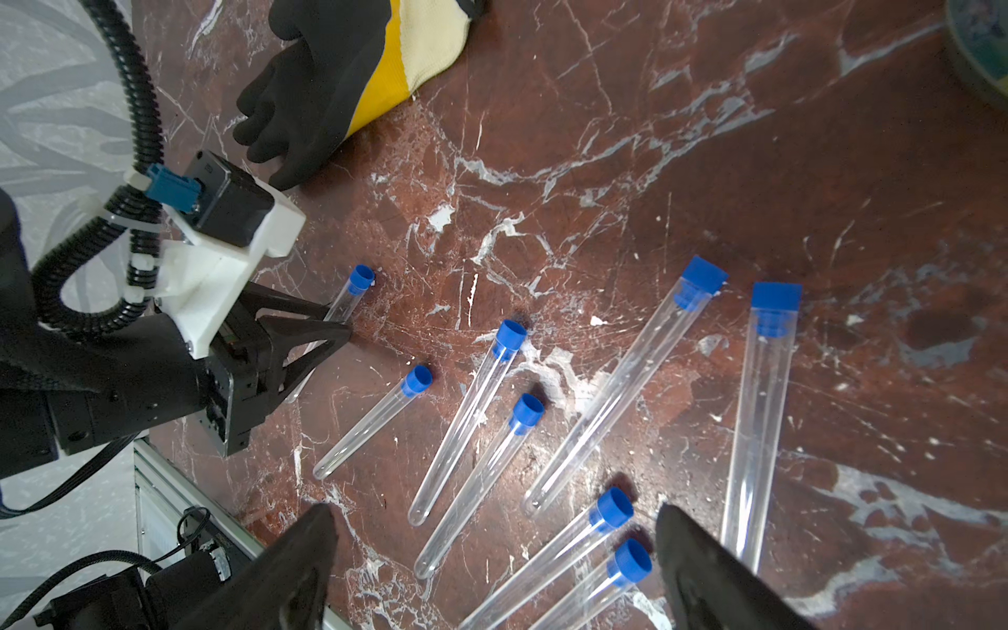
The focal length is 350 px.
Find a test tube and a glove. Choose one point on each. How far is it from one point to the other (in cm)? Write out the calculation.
Test tube: pixel (701, 281), depth ~ 15.0 cm
Glove: pixel (369, 49), depth ~ 22.7 cm
Gap in the image plane ~ 22.3 cm
Depth gap = 22.7 - 15.0 = 7.7 cm
Distance = sqrt(gap in the image plane**2 + depth gap**2) = sqrt(22.3**2 + 7.7**2) = 23.6 cm
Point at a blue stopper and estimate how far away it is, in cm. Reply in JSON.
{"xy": [418, 379], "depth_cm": 23.8}
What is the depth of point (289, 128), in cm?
26.5
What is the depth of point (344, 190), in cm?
28.0
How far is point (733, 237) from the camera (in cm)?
15.5
